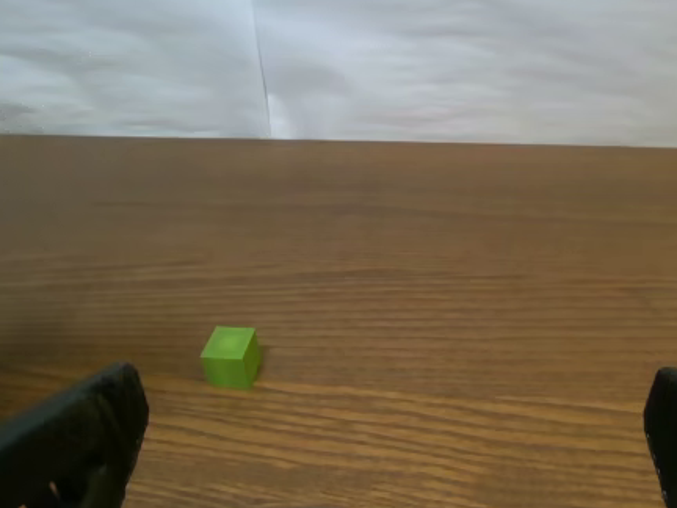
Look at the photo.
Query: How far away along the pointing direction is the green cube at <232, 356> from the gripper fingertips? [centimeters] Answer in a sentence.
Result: The green cube at <232, 356> lies ahead of the gripper tips, along the gripper axis, by 15.9 cm.
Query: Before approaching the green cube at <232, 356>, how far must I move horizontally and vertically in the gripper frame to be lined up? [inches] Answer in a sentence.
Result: To center the green cube at <232, 356> on the tool axis, the gripper moves 3.9 in left and 5.3 in down.
